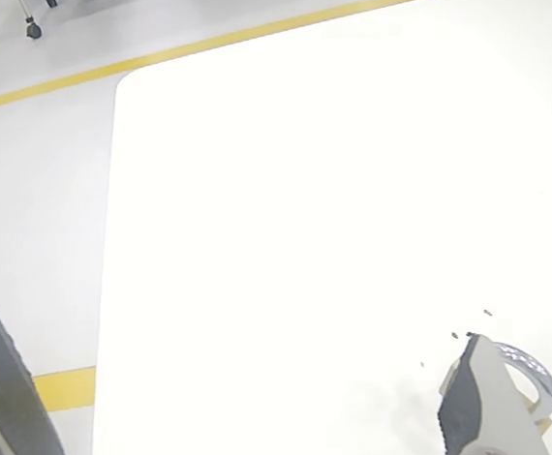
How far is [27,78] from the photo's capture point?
7.264 ft

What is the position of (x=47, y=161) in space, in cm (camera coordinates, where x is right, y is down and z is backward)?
(-83.2, -24.5, -170.3)

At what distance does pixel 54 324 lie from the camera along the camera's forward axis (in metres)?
1.152

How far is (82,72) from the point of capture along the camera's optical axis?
6.991ft

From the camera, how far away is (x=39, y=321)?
3.847ft

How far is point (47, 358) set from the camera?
106.8 cm

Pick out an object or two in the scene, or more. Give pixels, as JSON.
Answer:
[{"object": "padlock", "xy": [535, 380]}]

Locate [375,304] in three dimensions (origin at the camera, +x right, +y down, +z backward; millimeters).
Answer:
(63, 49, -295)

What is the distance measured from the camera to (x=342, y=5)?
210.1 cm

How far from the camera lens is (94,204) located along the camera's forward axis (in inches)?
57.89

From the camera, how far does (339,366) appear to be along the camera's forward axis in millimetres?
268
